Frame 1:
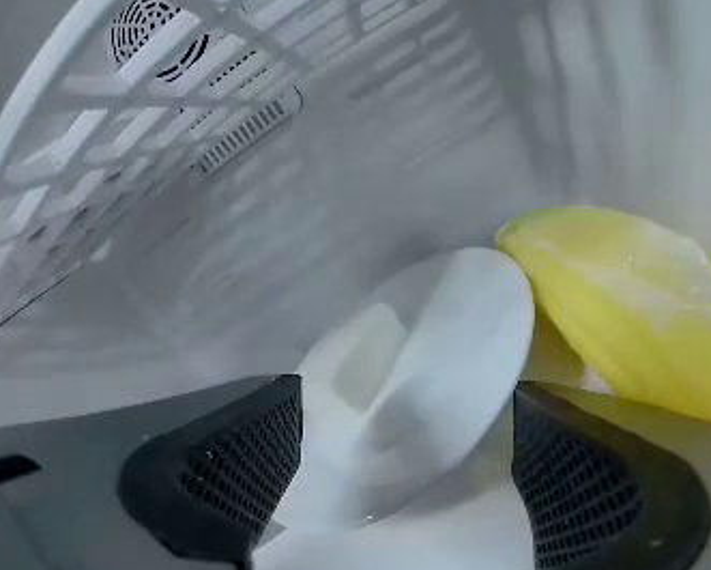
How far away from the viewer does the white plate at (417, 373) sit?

12.8 cm.

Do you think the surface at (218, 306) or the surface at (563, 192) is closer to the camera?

The surface at (563, 192).

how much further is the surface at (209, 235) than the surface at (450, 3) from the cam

9.1 cm.

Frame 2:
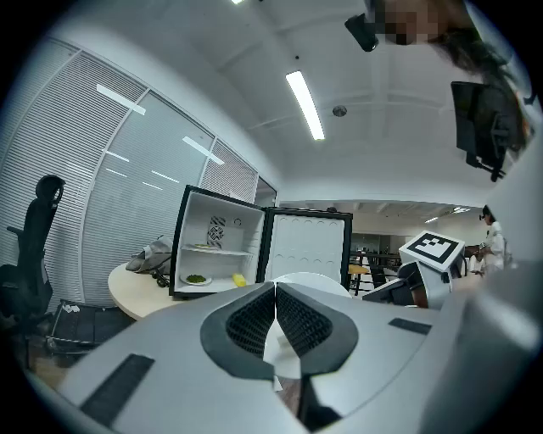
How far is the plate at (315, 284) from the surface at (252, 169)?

252.1 cm.

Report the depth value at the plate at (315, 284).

18.4 cm.

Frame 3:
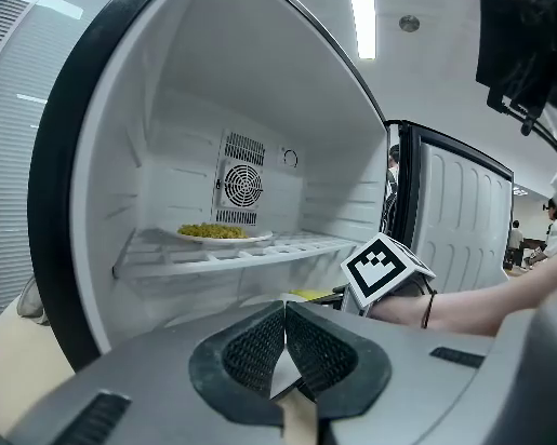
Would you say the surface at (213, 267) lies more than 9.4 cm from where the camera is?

Yes.

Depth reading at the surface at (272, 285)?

39.8 cm.

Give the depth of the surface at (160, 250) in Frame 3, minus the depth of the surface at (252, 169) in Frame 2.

-229.6 cm.

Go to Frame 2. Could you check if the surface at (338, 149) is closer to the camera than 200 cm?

No.

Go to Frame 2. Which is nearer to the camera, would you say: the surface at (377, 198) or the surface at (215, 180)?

The surface at (215, 180).

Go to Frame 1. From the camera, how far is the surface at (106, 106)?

6.7 cm.

